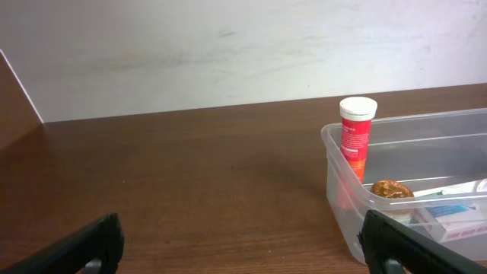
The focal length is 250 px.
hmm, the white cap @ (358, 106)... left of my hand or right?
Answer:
right
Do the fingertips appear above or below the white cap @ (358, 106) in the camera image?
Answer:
below
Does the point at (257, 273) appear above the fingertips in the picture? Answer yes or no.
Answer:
no
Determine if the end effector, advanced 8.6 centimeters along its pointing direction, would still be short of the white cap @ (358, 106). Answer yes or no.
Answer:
yes
